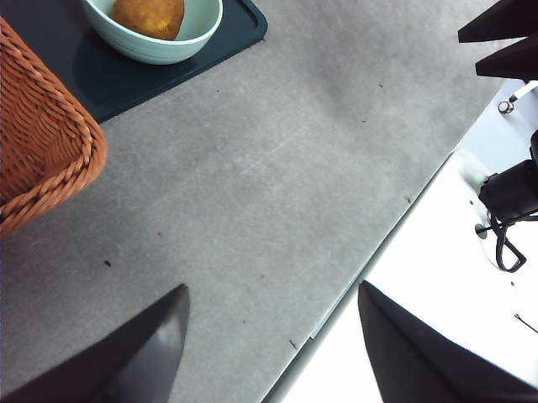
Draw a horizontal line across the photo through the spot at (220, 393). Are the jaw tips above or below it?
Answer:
above
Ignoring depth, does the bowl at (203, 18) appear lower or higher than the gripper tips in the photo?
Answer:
higher
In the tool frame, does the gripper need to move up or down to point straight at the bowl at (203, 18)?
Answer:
up
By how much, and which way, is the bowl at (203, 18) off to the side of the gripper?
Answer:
6.9 centimetres left
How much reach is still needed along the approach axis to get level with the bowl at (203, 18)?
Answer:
29.3 centimetres
